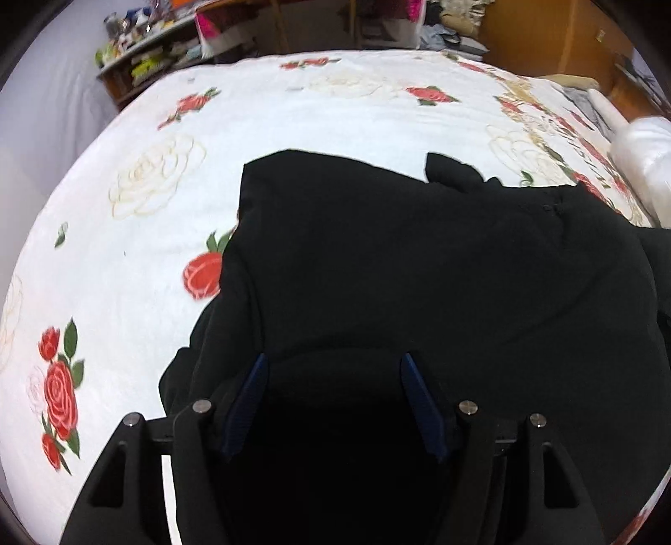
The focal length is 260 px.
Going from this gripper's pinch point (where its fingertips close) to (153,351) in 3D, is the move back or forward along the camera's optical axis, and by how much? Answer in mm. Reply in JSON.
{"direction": "forward", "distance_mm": 52}

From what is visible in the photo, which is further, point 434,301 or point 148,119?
point 148,119

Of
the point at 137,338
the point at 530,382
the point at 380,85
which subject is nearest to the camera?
the point at 530,382

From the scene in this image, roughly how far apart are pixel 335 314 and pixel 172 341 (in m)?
0.147

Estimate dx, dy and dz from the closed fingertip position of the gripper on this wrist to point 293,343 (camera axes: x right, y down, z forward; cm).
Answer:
(-2.1, -0.4, 0.9)

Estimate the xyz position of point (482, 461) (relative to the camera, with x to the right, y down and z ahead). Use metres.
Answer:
(0.040, 0.046, 0.048)

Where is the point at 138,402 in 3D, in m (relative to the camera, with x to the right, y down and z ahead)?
(-0.169, 0.099, 0.161)

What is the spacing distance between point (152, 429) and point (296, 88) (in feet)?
1.777

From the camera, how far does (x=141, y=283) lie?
0.212 metres

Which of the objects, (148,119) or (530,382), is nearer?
(530,382)

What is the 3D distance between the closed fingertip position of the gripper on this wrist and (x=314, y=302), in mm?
34

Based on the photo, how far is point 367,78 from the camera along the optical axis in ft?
1.319

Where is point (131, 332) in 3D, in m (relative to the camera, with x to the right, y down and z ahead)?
(-0.191, 0.042, 0.189)

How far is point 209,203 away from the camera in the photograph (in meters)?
0.253

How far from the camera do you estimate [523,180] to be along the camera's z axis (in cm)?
25.4

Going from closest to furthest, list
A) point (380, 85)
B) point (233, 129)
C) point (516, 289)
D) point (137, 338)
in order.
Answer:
point (516, 289), point (137, 338), point (233, 129), point (380, 85)

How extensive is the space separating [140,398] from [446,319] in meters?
0.249

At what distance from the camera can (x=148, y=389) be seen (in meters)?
0.168

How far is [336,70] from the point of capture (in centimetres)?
43.5

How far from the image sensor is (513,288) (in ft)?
0.501

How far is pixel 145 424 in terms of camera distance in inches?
2.50

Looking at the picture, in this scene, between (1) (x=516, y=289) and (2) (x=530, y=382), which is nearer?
(2) (x=530, y=382)

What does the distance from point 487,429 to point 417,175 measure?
0.260m

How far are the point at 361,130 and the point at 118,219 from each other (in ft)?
1.163

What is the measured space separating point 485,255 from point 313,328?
0.429 feet

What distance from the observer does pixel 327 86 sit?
38.1 cm

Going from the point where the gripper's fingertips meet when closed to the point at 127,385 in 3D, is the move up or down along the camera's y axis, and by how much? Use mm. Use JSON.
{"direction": "down", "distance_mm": 53}
